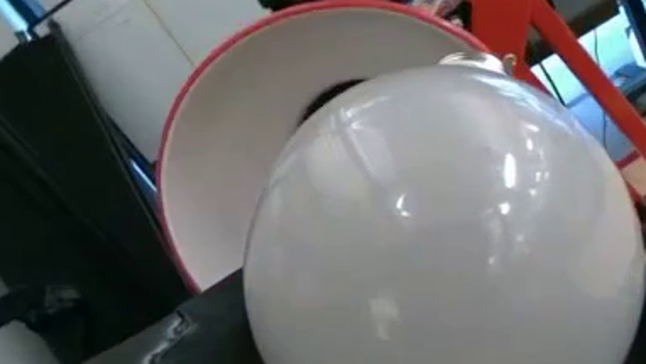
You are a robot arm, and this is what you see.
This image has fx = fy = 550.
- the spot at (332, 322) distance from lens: 69 mm
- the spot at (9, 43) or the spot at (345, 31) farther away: the spot at (9, 43)
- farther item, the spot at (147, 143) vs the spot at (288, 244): the spot at (147, 143)
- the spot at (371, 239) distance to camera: 68 mm
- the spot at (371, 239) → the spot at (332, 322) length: 11 mm
